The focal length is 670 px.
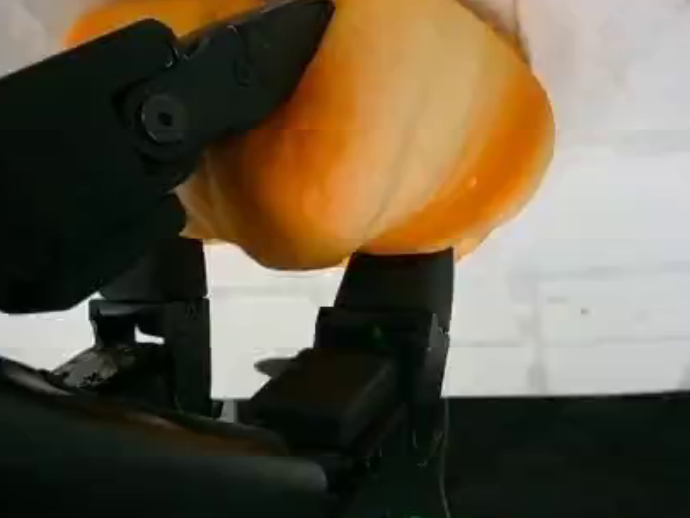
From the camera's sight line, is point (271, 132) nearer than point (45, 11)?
Yes

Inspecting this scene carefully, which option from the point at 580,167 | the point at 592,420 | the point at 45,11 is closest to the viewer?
the point at 45,11

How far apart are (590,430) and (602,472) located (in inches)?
1.66

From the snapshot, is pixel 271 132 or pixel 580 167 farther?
pixel 580 167

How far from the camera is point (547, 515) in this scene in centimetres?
65.2

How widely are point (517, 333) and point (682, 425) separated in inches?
16.27

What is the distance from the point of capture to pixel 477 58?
5.10 inches

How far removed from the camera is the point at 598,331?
0.319 metres

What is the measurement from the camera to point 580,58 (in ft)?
0.505

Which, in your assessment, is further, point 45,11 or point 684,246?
point 684,246

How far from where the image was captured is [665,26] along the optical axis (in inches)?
5.66

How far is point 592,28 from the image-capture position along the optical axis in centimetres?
14.5

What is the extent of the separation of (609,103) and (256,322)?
215 millimetres

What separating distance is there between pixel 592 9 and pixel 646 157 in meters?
0.062

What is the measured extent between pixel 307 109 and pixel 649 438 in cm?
64.4

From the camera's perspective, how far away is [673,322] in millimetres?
305

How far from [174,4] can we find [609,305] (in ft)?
0.739

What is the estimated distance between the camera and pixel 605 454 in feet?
2.120

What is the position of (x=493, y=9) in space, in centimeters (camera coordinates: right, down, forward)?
(3.1, -5.2, 14.2)

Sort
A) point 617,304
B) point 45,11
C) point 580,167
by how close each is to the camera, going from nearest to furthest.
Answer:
point 45,11, point 580,167, point 617,304

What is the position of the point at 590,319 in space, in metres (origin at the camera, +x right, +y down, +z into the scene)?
(0.112, 0.028, 0.305)

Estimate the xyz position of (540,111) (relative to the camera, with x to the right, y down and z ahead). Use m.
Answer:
(0.041, -0.031, 0.142)

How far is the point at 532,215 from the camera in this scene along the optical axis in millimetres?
222
